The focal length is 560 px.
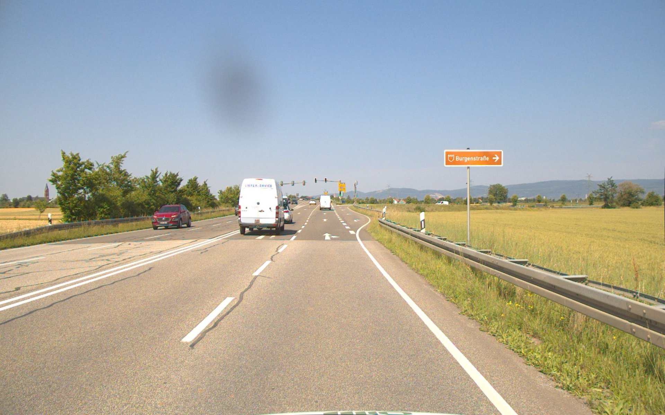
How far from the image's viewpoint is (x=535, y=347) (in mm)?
6019

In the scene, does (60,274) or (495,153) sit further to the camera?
(495,153)

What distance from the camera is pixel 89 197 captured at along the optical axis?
4295 cm

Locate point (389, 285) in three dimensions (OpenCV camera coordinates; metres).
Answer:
(1.01, 1.53, 11.06)

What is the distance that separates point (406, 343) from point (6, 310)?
5.71m

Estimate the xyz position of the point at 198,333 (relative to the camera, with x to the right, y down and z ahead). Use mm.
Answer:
(-1651, 1470, 6635)

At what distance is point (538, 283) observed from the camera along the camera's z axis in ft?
23.4

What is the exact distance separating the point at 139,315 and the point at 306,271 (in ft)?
19.0

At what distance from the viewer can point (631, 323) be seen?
479cm

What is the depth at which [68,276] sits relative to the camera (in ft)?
38.6

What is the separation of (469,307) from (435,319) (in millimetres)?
1043

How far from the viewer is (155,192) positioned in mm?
60792

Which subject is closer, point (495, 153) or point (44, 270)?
point (44, 270)

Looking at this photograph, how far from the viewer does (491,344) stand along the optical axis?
6341 mm

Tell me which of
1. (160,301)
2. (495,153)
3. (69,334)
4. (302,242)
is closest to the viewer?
(69,334)

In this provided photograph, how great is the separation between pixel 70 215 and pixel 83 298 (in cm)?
3547

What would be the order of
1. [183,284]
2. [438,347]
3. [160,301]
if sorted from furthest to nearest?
[183,284] > [160,301] > [438,347]

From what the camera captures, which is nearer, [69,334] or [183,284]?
[69,334]

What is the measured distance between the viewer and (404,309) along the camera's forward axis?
838cm

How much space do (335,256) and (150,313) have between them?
947 centimetres

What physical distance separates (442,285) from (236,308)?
166 inches

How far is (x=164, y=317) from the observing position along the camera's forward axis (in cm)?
763

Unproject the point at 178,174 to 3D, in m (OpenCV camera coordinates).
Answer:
(-20.36, -3.63, 71.36)
